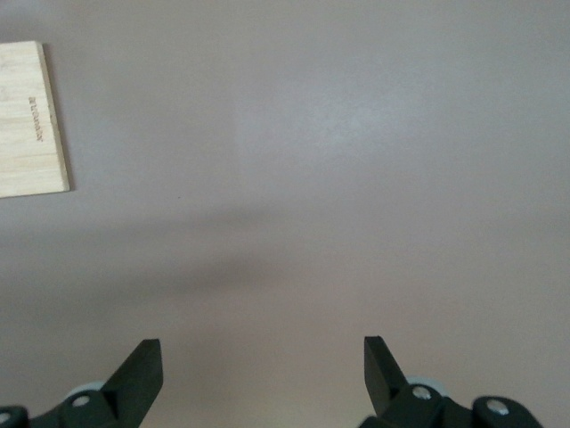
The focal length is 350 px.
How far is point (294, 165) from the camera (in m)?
0.584
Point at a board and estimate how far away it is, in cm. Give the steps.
Position in the image: (32, 162)
Endpoints: (21, 42), (35, 194)
Apparent span = √((35 − 21)² + (194 − 42)²) = 153 px
True span ≈ 23.8 cm
Depth = focal length × true span / apparent span = 350 × 23.8 / 153 = 54.4 cm
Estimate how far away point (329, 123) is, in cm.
57.4
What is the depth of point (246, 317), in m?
0.624
